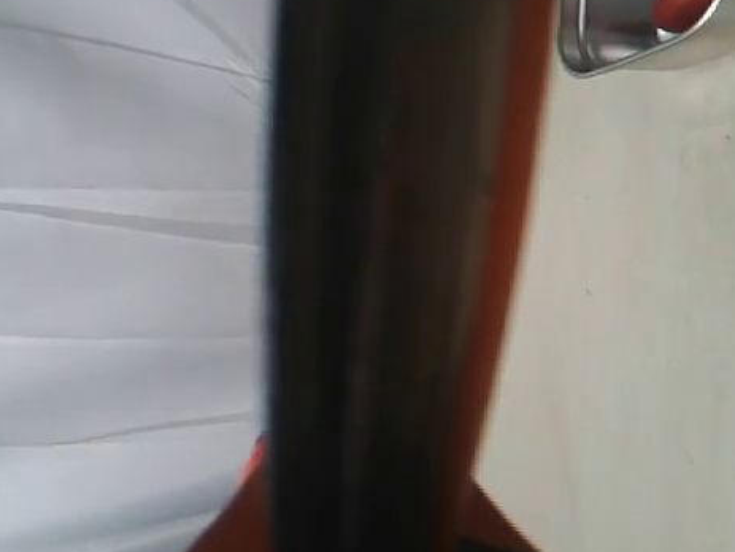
**Question:** Compute the depth of the surface at x=205, y=294 in camera coordinates. Give it in mm. A rough figure will do. Format: JSON
**Answer:** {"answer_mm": 768}

**Question:** Could you estimate how far the surface at x=43, y=157 is from the camera (mm)? A rough figure will do. Format: JSON
**Answer:** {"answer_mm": 720}

**Question:** Estimate the depth separation of the surface at x=224, y=391 relative to the surface at x=546, y=154. Give it in mm. A rough figure will do. Format: JSON
**Answer:** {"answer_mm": 177}

**Question:** Is the surface at x=531, y=275 in excess of 790 mm from the lens? Format: JSON
**Answer:** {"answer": false}

**Question:** Is the surface at x=42, y=457 nearer the camera than the surface at x=270, y=536, or is it the reverse? Format: JSON
**Answer:** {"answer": "surface at x=270, y=536"}

**Question:** Roughly how far is the surface at x=546, y=154 from the surface at x=224, y=391 in the actual scene (mm)? A rough figure will do. Format: JSON
**Answer:** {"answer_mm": 390}

